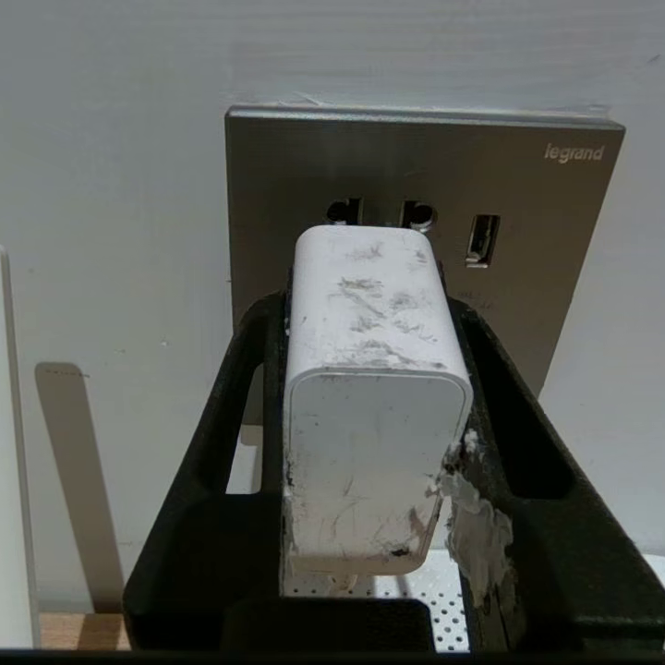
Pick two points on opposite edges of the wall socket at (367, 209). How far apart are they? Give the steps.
Real size ≈ 8.4 cm
Edge pixels: (227, 177), (583, 259)
Size in the image = √((583 − 227)² + (259 − 177)²) = 365 px
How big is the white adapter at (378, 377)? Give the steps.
Real size ≈ 6.6 cm
Edge pixels: (371, 573), (385, 227)
Size in the image = √((385 − 371)² + (573 − 227)²) = 346 px
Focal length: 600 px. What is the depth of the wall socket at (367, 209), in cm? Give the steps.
Depth = focal length × real size / size in the image = 600 × 8.4 / 365 = 13.8 cm
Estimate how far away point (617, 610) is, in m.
0.064
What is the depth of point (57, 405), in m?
0.174
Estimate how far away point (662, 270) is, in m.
0.151
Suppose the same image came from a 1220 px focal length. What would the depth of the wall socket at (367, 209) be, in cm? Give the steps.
Depth = focal length × real size / size in the image = 1220 × 8.4 / 365 = 28.1 cm
